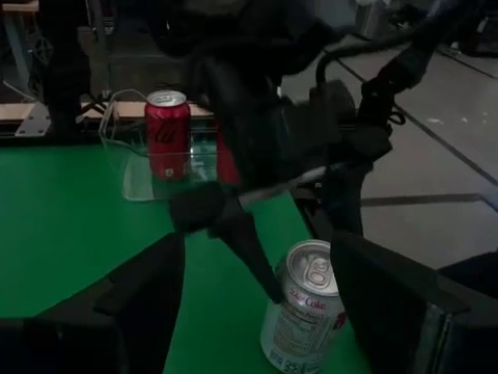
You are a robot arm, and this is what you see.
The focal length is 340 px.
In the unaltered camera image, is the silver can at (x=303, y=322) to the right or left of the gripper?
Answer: right
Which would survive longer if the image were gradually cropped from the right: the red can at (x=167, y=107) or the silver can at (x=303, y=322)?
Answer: the red can
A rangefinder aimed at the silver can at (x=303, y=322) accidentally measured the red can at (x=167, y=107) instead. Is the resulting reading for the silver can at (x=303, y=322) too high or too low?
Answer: too high
